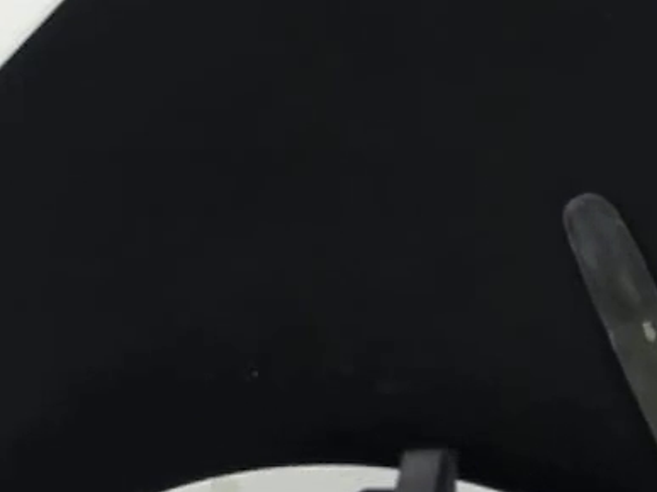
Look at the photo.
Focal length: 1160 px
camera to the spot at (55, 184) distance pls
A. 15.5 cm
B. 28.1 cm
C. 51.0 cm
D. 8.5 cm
B. 28.1 cm
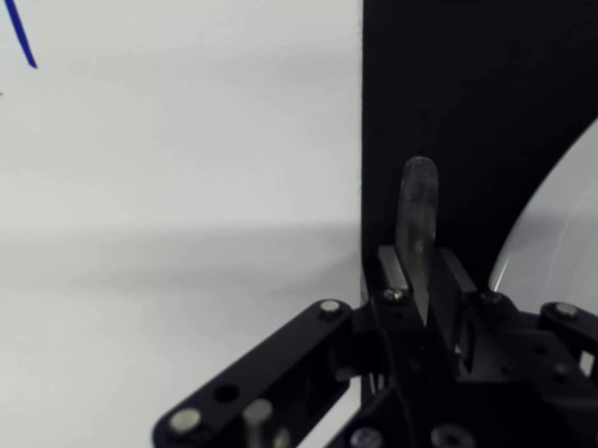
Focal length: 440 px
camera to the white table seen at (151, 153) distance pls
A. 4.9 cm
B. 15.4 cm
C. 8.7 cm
B. 15.4 cm
